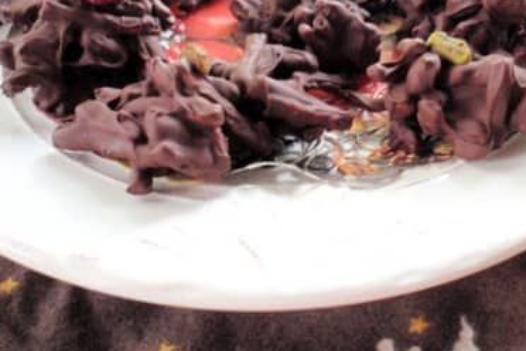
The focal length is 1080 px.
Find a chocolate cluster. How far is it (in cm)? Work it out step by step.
Pixel: (201, 115)
Opposite edges: (54, 143), (348, 112)
Span in pixels = √((348 − 54)² + (143 − 112)²) = 296 px
Physical span ≈ 9.0 cm
Depth = focal length × physical span ÷ span in pixels = 1080 × 9.0 ÷ 296 = 32.8 cm
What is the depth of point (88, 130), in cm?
32.9
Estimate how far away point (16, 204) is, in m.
0.313
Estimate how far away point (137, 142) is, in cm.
32.2
